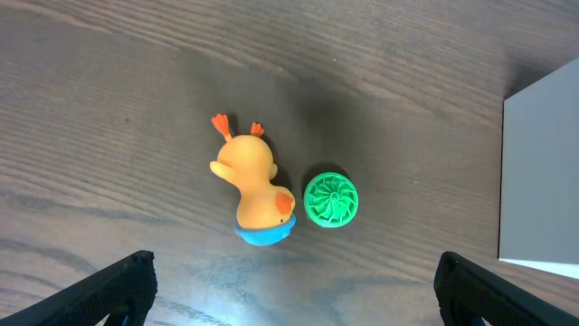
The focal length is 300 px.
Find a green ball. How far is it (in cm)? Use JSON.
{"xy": [330, 195], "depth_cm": 27.2}
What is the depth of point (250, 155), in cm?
26.1
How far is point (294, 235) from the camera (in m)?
0.288
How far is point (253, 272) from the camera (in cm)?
27.7
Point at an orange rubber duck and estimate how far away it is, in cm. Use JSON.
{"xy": [244, 166], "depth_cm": 25.7}
